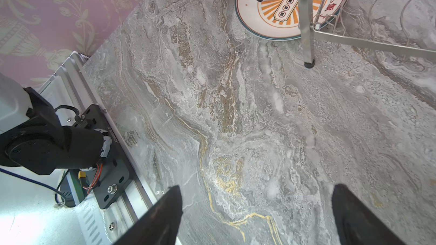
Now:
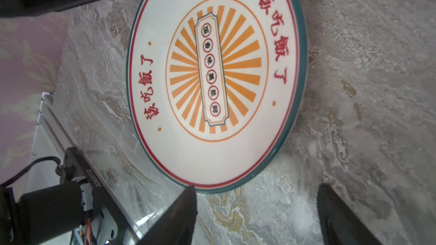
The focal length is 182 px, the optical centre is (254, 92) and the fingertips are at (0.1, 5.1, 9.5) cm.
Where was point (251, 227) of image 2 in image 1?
[240, 190]
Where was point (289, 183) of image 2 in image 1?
[271, 169]
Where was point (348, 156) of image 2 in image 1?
[305, 161]
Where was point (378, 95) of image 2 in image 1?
[325, 137]
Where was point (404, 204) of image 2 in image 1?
[323, 189]
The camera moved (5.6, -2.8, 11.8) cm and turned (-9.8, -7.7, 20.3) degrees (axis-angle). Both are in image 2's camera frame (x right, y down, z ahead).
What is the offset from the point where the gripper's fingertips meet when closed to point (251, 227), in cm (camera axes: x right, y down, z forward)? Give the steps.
Match in image 1: (240, 190)
Lens distortion: small
Corrected for the turn = (240, 190) rotated by (9.8, 7.7, -20.3) degrees = (292, 149)
Parallax in y = 149 - 227 = -78 px
Pixels from centre = 149 - 92 = 57 px
Depth = (focal length * move down - pixels from centre * move ahead) / parallax = (182 * (-2.8) - 57 * 11.8) / (-78) = (-509.6 - 672.6) / (-78) = -1182.2 / (-78) = 15.2 cm
Right of the camera: about -0.3 cm
Down from the camera: about 10.6 cm
From the fingertips = (right, down, depth) - fingertips = (-0.3, 10.6, 15.2) - (0.1, 5.1, 9.5) = (-0.4, 5.5, 5.7) cm
Would the fingertips close on that exact spot? no
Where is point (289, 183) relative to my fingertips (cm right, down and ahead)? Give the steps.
Match in image 1: (271, 169)
Lens distortion: small
Corrected for the turn = (271, 169) rotated by (9.8, 7.7, -20.3) degrees = (314, 122)
Parallax in y = 122 - 183 = -61 px
Pixels from centre = 122 - 92 = 30 px
Depth = (focal length * move down - pixels from centre * move ahead) / parallax = (182 * (-2.8) - 30 * 11.8) / (-61) = (-509.6 - 354) / (-61) = -863.6 / (-61) = 14.2 cm
Right of the camera: about 2.7 cm
Down from the camera: about 6.7 cm
From the fingertips = (right, down, depth) - fingertips = (2.7, 6.7, 14.2) - (0.1, 5.1, 9.5) = (2.6, 1.6, 4.7) cm
Would the fingertips close on that exact spot? no
